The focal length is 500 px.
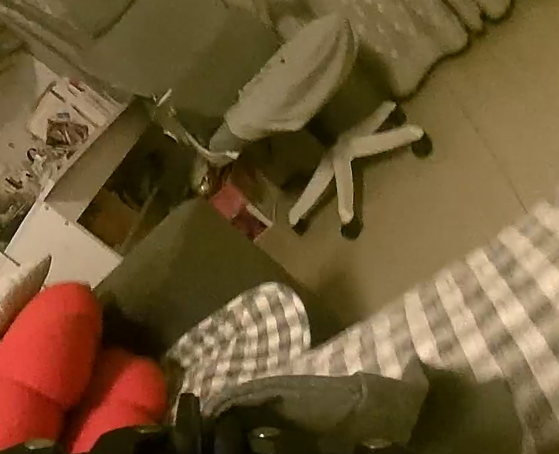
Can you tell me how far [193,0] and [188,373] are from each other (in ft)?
4.28

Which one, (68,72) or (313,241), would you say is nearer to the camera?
(313,241)

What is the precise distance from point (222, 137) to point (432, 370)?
3.789 feet

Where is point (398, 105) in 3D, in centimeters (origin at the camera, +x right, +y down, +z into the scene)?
(41.9, -42.6, 168.8)

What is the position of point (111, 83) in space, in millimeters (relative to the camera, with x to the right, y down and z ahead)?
(-503, -455, 1452)

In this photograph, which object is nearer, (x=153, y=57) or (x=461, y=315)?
(x=461, y=315)

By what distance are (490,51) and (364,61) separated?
44.0cm

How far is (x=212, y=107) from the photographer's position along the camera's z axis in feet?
4.89

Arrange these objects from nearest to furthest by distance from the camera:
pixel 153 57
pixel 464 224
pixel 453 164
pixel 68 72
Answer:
pixel 464 224 < pixel 453 164 < pixel 153 57 < pixel 68 72

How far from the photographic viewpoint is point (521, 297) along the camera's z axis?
303 millimetres

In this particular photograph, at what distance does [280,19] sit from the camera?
5.304 ft

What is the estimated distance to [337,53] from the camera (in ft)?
4.11

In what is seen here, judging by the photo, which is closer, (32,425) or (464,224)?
(32,425)

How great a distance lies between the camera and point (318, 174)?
154.5 centimetres

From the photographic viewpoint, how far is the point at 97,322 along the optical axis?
24.21 inches

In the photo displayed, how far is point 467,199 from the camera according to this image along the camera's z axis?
1097mm

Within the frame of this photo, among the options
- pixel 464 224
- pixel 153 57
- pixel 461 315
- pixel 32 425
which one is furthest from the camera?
pixel 153 57

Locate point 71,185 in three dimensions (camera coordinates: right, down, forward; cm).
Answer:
(-51.7, -11.4, 118.5)

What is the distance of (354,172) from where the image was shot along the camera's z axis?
161.1 centimetres

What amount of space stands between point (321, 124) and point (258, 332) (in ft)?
3.32

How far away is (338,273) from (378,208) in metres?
0.22

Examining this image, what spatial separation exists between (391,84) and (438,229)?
2.490ft

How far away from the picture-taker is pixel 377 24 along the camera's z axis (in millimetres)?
1594
